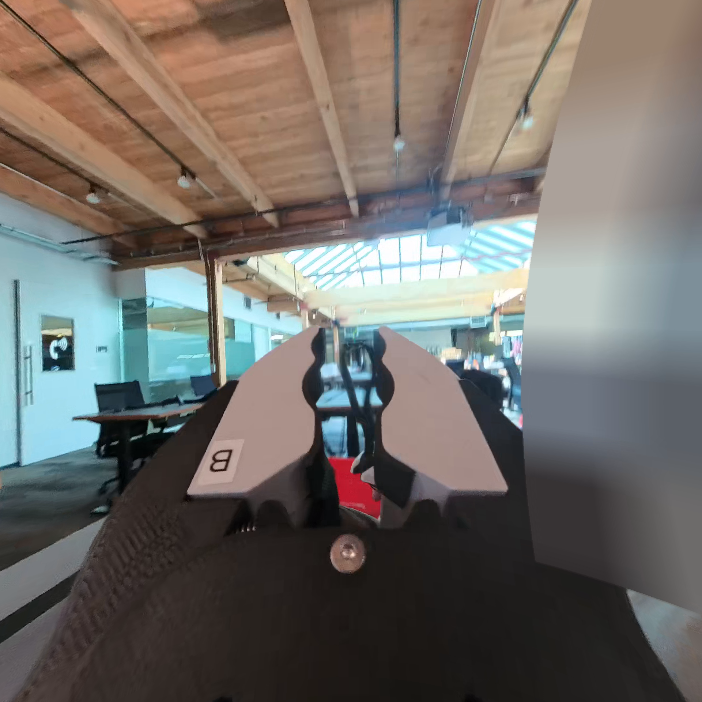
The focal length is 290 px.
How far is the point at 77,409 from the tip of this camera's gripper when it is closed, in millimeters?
5997

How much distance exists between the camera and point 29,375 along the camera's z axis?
12.756ft

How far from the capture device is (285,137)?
3144 mm

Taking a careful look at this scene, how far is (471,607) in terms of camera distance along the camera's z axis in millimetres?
43

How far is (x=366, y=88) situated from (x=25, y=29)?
2472 millimetres

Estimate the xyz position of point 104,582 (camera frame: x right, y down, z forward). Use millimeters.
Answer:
(-41, 39, 49)

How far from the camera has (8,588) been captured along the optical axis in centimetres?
46.4

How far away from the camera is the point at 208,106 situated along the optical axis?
8.970ft

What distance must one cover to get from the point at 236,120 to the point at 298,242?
1.84 m

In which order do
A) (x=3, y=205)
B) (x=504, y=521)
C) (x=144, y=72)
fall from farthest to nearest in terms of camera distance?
(x=3, y=205)
(x=144, y=72)
(x=504, y=521)

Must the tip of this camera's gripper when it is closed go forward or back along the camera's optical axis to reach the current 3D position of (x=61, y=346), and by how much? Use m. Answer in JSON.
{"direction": "forward", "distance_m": 4.151}

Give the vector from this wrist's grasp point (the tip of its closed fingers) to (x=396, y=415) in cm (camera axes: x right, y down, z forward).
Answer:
(1.3, 2.7, -6.3)

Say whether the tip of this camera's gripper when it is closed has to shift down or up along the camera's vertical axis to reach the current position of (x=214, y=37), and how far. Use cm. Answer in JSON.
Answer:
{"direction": "up", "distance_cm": 229.4}

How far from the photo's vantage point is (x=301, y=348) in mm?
108

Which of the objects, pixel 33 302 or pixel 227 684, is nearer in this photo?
pixel 227 684

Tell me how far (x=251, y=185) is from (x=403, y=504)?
4.41m

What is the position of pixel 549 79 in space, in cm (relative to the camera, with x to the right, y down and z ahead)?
(179.0, -244.6, 265.7)

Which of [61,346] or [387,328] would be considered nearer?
[387,328]

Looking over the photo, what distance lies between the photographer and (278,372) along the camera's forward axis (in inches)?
3.81

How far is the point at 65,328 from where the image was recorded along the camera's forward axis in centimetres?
436.0

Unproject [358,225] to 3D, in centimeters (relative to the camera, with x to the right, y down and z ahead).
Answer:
(10.8, -190.2, 444.8)

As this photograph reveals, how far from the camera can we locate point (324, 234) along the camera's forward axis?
4.59 meters

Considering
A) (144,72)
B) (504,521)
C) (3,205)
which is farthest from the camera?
(3,205)

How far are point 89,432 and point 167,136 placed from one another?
4352 millimetres

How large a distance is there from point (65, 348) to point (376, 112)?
17.107 feet

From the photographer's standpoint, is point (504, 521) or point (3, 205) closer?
point (504, 521)

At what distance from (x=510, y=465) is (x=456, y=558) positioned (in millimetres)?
28
